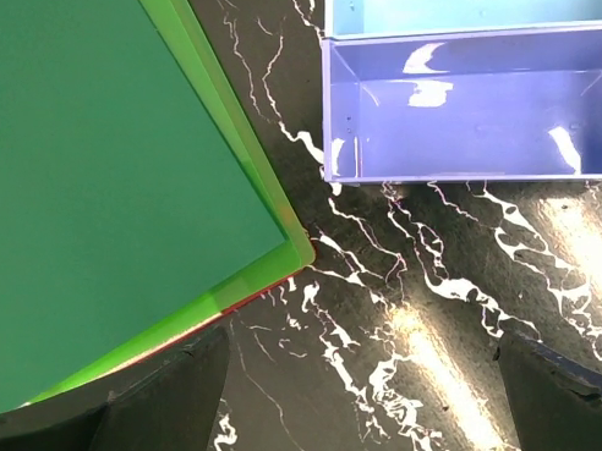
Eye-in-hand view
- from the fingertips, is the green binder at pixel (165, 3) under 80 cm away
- yes
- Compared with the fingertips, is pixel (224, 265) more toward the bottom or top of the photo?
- top
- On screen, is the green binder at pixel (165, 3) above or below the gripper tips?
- above
